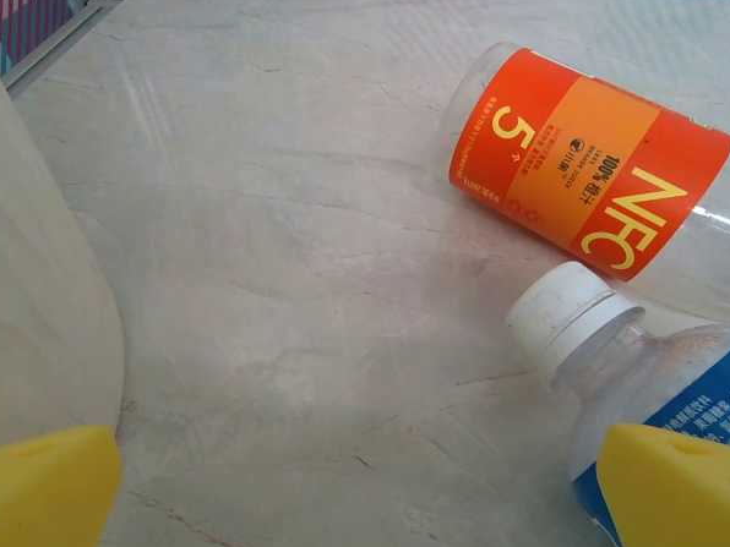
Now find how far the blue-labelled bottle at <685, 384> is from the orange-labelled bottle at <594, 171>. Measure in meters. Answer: Just about 0.077 meters.
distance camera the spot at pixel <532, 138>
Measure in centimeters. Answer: 16.1 centimeters or so.
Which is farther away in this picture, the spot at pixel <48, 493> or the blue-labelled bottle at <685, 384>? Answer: My answer is the blue-labelled bottle at <685, 384>.
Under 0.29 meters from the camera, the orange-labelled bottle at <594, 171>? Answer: Yes.
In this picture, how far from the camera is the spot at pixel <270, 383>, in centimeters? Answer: Maybe 15.9 centimeters.
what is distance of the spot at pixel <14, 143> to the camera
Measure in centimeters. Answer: Close to 11.3 centimeters.
